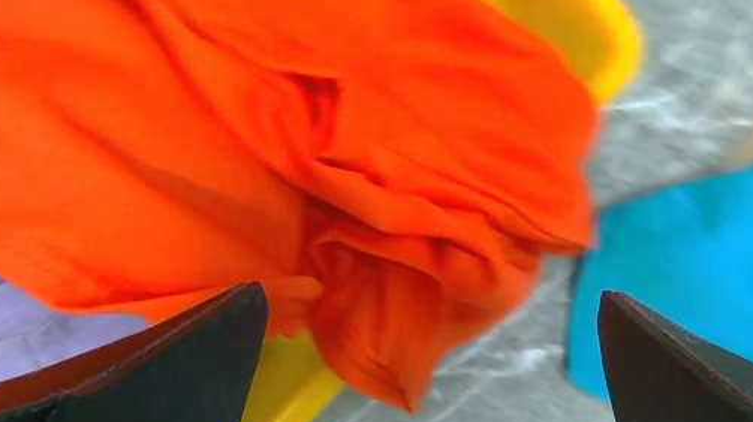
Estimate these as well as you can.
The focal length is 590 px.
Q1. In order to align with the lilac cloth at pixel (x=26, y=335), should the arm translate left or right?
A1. left

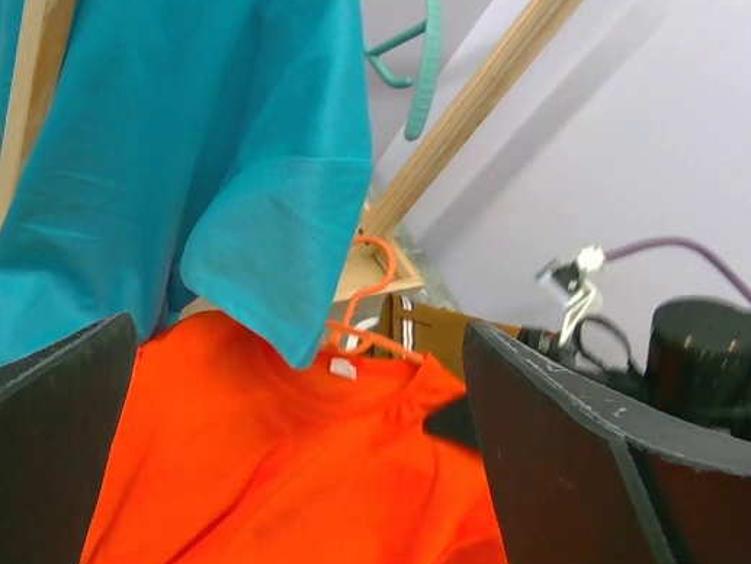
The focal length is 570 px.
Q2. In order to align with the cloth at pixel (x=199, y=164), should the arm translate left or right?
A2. left

